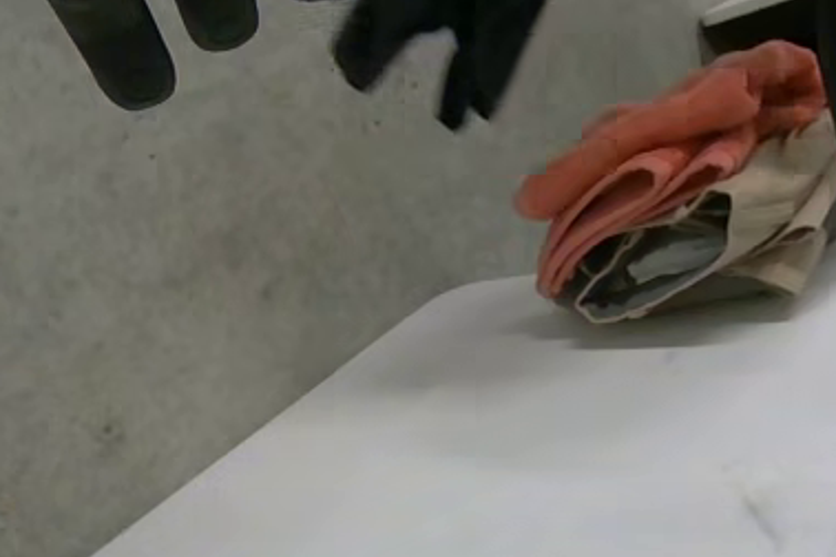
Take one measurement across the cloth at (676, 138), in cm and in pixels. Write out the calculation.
Physical size ≈ 22.3 cm
Endpoints: (551, 224), (806, 51)
Apparent size = √((806 − 551)² + (224 − 51)²) = 308 px
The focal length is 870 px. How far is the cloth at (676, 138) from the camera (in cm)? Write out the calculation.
Depth = focal length × physical size / apparent size = 870 × 22.3 / 308 = 63.0 cm
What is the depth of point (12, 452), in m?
0.63
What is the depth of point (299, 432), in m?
0.75
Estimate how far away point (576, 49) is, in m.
1.34
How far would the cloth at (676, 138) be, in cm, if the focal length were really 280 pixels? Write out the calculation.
Depth = focal length × physical size / apparent size = 280 × 22.3 / 308 = 20.3 cm
